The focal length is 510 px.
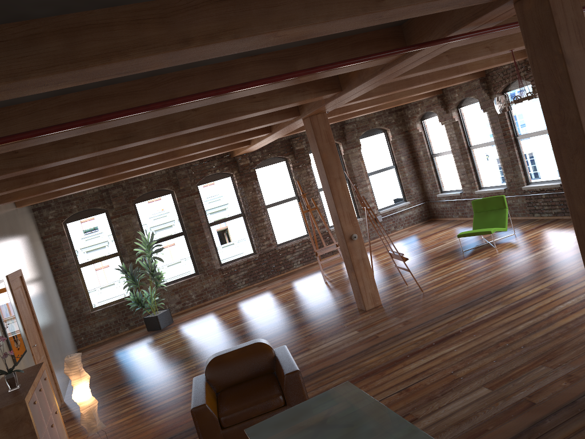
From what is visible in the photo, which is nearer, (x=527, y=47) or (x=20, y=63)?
(x=20, y=63)

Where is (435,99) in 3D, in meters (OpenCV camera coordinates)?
(3.37, -2.29, 11.97)

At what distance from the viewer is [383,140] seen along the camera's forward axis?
13.7m

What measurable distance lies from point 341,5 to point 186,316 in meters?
9.27

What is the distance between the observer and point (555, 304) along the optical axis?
19.4 feet

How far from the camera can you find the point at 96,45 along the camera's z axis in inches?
96.6

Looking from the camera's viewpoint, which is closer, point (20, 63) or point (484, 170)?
point (20, 63)

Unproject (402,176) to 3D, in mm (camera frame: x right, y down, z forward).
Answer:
(2977, -519, 13702)

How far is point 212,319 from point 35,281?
10.8 ft

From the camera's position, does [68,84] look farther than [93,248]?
No

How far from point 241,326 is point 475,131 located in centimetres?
689

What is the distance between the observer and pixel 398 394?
16.1 feet

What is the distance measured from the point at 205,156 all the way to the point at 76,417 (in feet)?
16.6

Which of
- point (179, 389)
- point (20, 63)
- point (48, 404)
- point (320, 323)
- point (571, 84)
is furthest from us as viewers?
point (320, 323)

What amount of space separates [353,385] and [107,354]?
23.3ft

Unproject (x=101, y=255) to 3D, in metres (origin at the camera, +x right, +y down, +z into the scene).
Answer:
(-4.23, 1.31, 11.20)

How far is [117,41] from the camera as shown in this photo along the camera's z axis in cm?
249

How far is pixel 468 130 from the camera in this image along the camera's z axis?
11822 mm

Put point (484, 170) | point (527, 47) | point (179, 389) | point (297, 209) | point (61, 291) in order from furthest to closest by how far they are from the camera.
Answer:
point (297, 209), point (484, 170), point (61, 291), point (179, 389), point (527, 47)

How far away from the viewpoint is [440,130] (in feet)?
41.8

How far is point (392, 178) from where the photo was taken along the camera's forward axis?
1371 centimetres

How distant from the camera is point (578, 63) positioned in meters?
3.49

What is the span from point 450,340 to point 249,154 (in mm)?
7494
